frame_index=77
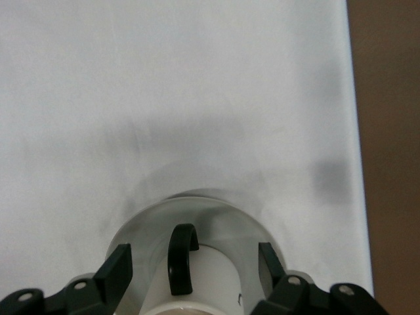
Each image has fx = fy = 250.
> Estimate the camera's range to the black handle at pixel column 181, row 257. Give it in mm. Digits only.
181
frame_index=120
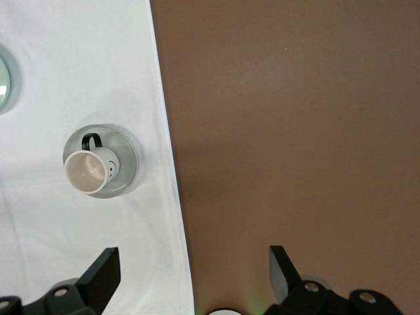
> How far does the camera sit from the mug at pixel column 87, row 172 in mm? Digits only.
600
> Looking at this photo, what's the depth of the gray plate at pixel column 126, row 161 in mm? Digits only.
616
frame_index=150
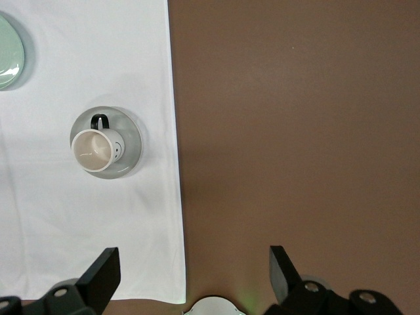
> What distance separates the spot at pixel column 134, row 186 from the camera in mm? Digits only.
660
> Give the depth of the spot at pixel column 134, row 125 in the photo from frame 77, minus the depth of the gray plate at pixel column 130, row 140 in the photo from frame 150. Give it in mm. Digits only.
-398
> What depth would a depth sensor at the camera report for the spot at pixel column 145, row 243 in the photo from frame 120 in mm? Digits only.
659
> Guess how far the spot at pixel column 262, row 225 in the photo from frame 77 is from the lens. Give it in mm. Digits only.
247
